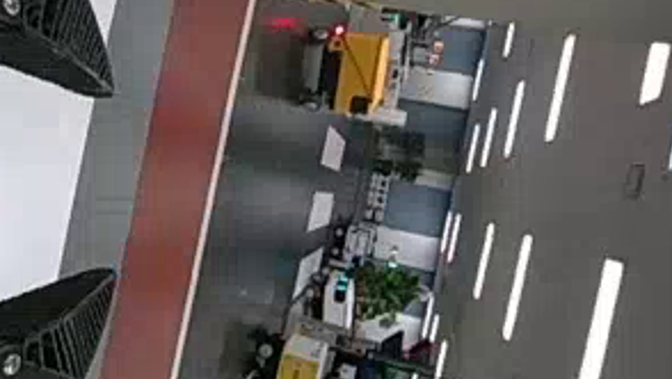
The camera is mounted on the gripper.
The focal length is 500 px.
### what is distance of the spot at pixel (369, 65) to the camera
Answer in feet.
15.0 feet

### what is distance of the spot at pixel (652, 348) to the camera
Answer in feet.
9.9 feet

### what is distance of the spot at pixel (305, 99) to the camera
Answer in feet.
15.8 feet

### what is distance of the spot at pixel (318, 325) to the camera
Answer in feet.
21.5 feet

